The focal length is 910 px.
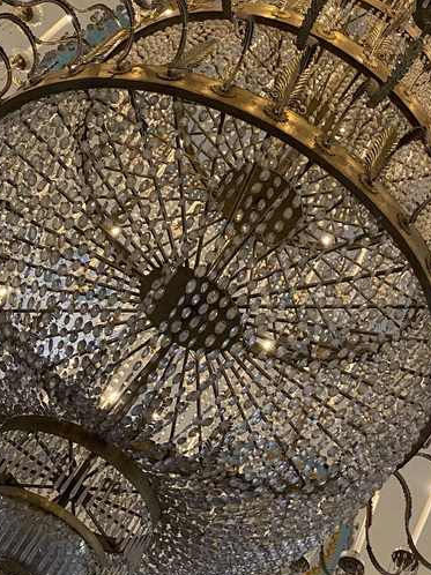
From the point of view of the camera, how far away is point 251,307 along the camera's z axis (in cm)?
235

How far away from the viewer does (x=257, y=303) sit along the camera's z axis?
93.3 inches

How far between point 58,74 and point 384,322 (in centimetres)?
106

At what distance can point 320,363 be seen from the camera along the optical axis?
2.35 meters

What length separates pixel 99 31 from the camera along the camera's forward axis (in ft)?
16.9

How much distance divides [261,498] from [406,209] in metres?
0.89

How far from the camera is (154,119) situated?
238 centimetres

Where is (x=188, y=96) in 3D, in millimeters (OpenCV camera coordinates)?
(-63, -455, 2190)

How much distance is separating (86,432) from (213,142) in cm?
82

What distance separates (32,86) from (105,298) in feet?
1.89

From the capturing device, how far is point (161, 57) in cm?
291

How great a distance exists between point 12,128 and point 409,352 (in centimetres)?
120

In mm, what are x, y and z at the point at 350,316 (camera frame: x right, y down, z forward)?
(348, 76, 2339)

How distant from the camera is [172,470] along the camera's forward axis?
2.35 m

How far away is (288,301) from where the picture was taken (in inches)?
91.9

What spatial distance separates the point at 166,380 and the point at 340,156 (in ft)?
2.39

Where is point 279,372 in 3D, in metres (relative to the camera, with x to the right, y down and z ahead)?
(0.16, 0.22, 2.35)

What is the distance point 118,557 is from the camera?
2.47m
